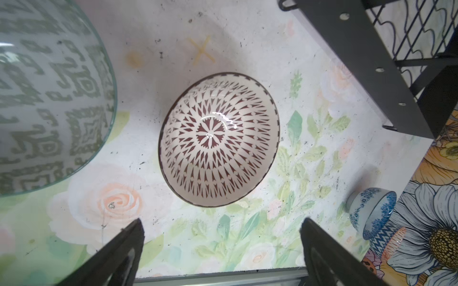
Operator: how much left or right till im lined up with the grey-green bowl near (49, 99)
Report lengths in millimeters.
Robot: Left: 130 mm.
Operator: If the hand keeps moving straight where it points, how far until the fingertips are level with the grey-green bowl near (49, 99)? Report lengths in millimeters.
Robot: 61 mm.
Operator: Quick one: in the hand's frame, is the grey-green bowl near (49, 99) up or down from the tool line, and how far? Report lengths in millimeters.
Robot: Up: 58 mm.
